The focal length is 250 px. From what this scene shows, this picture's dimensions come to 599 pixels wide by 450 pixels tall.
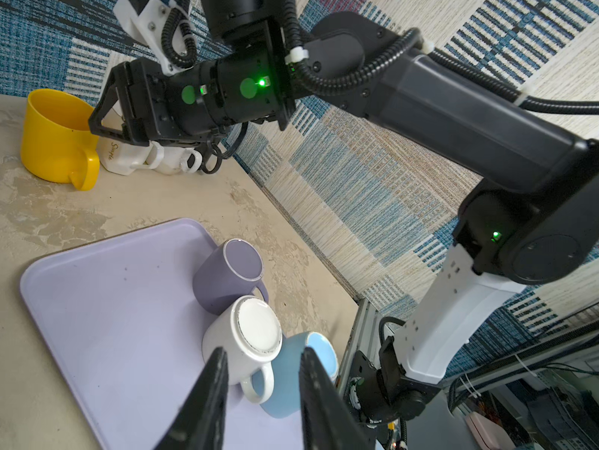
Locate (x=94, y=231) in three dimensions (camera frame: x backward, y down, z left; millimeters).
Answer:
(-326, 9, 295)

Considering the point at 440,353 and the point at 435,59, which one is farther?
the point at 440,353

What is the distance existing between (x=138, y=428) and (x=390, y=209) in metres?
0.64

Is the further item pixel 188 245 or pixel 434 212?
pixel 434 212

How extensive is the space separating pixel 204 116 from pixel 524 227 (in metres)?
0.31

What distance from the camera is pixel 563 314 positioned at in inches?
24.71

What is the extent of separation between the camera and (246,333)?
305mm

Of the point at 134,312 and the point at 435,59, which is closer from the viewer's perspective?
the point at 435,59

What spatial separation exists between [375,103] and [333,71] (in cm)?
4.6

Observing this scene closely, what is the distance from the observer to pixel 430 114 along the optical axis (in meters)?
0.22

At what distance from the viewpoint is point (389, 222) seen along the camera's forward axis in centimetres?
70.2

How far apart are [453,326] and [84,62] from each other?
742mm

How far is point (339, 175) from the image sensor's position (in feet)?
2.36

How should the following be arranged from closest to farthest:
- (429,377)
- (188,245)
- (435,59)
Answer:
(435,59), (429,377), (188,245)

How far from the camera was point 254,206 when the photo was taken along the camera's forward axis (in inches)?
26.31

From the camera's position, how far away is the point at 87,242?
0.31 metres

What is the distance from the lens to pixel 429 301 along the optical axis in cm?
35.1

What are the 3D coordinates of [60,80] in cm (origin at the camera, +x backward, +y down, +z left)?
(-42.3, -26.3, 46.3)

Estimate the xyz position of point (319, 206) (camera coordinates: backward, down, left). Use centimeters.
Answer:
(-76.5, -5.4, -5.2)

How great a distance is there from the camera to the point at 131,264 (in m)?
0.33

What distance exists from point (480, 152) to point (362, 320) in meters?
0.53

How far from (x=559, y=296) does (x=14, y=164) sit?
1021mm

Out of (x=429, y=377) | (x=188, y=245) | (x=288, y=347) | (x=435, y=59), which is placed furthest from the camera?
(x=188, y=245)
